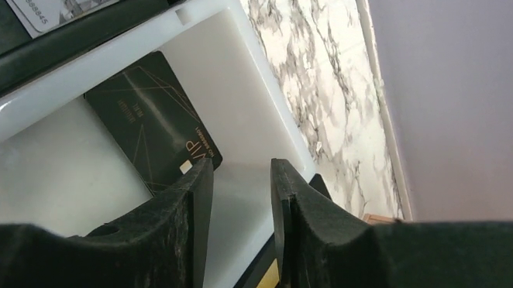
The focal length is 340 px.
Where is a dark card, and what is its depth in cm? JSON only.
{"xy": [140, 103], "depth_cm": 20.4}
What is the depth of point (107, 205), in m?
0.194
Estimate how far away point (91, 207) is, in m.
0.188
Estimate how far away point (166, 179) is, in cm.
21.7
